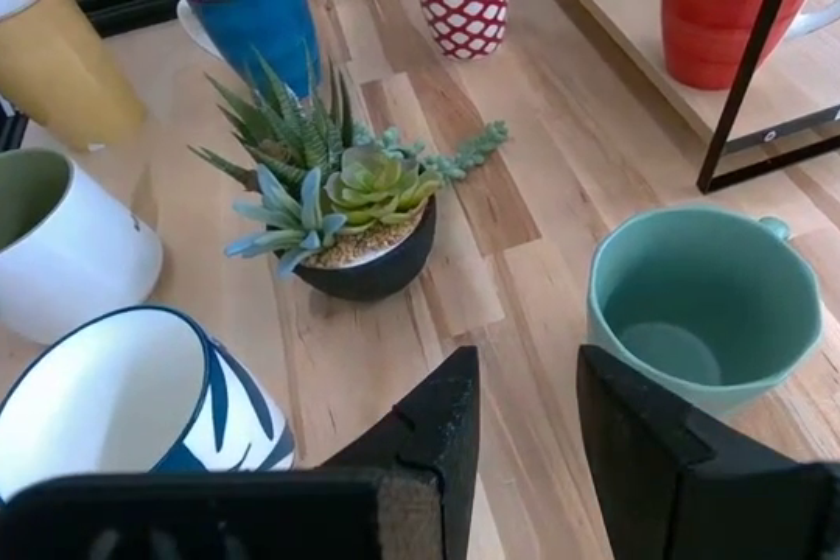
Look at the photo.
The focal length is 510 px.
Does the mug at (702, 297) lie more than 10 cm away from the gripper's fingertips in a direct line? yes
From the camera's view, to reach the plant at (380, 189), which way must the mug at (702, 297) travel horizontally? left
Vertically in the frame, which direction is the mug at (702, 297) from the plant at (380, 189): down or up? down
